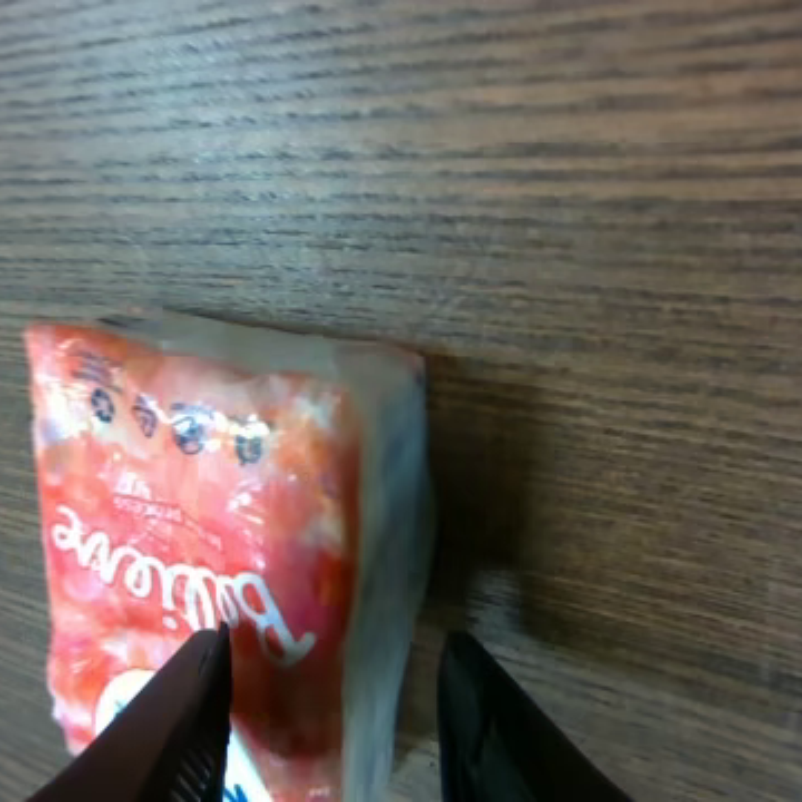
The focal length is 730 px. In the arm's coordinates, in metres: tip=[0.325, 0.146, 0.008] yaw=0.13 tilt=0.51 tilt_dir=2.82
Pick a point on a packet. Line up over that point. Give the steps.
Packet: pixel (230, 435)
Where the gripper would land: (332, 664)
Gap right in the image ≈ -0.010 m
Gap up in the image ≈ 0.032 m
Image right, in the arm's axes = (cos(yaw), sin(yaw)) = (cos(0.13), sin(0.13)) = (0.992, 0.130)
Image up, in the arm's axes = (-sin(yaw), cos(yaw)) = (-0.130, 0.992)
Move = gap right × image right + gap up × image up = -0.010 × (0.992, 0.130) + 0.032 × (-0.130, 0.992) = (-0.014, 0.030) m
Goal = tip + move = (0.325, 0.146) + (-0.014, 0.030) = (0.311, 0.176) m
Distance to move = √((-0.014)² + 0.030²) = 0.033 m
Lined up already (within 0.02 m)? 0.033 ≥ 0.02, so no
